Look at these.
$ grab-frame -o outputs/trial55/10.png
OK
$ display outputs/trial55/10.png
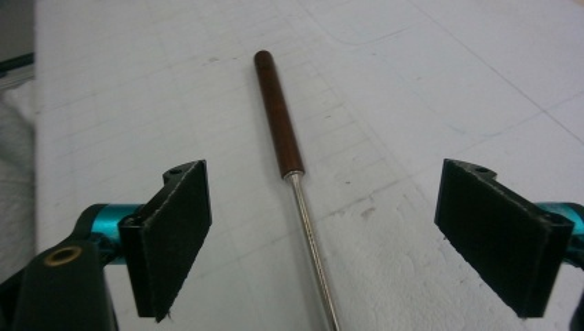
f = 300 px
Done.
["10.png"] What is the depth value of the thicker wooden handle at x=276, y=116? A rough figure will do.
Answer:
225 mm.
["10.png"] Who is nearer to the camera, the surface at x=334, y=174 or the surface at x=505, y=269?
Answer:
The surface at x=505, y=269.
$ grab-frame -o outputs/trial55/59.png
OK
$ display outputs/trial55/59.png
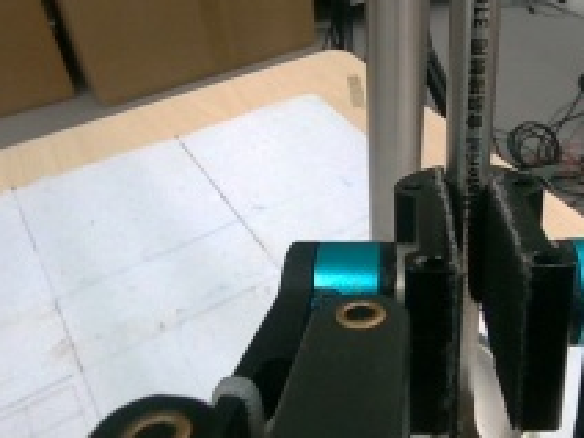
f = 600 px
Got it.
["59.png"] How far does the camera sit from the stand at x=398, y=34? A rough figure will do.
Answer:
161 mm.
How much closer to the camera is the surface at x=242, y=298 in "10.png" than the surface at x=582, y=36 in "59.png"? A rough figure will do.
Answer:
1902 mm.
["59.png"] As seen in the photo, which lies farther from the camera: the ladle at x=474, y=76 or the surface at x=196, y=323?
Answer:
The surface at x=196, y=323.
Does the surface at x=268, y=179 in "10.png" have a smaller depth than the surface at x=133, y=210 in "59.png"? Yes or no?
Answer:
Yes.
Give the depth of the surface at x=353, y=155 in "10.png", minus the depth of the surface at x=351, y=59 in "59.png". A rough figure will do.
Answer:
-431 mm.
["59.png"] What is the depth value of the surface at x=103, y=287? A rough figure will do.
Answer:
406 mm.
